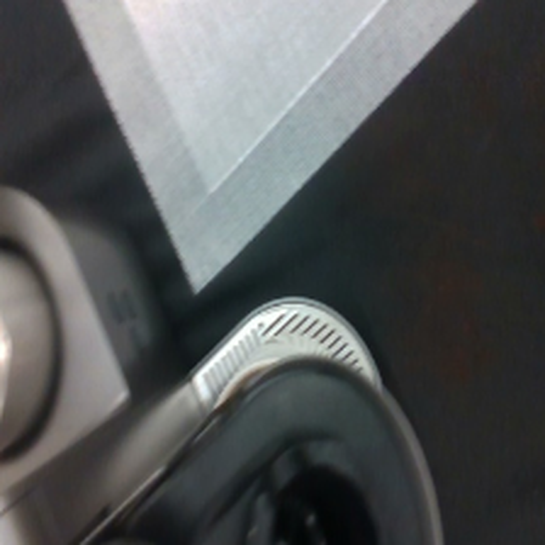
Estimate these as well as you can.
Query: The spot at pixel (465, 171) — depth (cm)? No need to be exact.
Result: approximately 47 cm
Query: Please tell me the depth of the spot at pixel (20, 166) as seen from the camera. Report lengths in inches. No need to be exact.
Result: approximately 21 in
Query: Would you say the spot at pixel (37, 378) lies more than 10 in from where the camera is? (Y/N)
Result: Y
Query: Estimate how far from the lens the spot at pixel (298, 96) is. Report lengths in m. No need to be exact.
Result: approximately 0.49 m
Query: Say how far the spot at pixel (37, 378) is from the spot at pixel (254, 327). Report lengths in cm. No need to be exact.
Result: approximately 17 cm
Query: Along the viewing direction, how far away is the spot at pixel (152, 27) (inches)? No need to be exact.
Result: approximately 20 in
